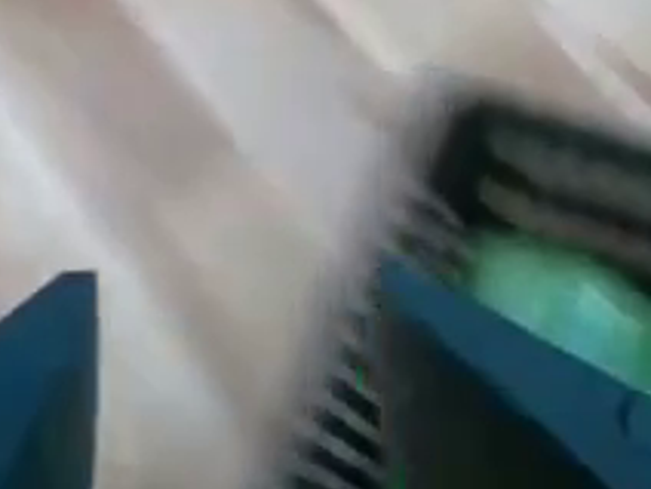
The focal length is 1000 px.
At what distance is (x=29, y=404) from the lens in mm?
72

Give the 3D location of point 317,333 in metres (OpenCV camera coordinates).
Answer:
(-0.003, 0.022, 0.257)

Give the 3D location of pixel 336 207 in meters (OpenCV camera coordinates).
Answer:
(0.002, -0.010, 0.264)

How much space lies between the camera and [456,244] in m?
0.222

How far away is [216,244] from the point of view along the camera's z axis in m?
0.265

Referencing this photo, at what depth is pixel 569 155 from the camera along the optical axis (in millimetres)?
215

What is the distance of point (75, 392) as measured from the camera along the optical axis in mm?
85

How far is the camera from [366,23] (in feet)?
0.907

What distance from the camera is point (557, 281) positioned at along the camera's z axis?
0.224 m

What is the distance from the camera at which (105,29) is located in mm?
284

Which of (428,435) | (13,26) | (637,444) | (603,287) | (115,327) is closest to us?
(637,444)

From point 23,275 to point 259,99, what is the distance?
0.267 ft

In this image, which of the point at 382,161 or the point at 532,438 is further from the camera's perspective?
the point at 382,161

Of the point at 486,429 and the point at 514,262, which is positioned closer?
the point at 486,429

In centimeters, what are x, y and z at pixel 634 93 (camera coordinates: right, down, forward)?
(7.6, -3.9, 26.5)

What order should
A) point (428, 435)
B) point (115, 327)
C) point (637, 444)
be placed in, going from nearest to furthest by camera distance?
1. point (637, 444)
2. point (428, 435)
3. point (115, 327)

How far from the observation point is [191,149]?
10.72 inches

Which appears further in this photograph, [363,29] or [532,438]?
[363,29]

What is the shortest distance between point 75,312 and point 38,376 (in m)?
0.015

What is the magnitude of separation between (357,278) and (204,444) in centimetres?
5.6

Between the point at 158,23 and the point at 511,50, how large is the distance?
0.098m

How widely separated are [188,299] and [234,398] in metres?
0.028
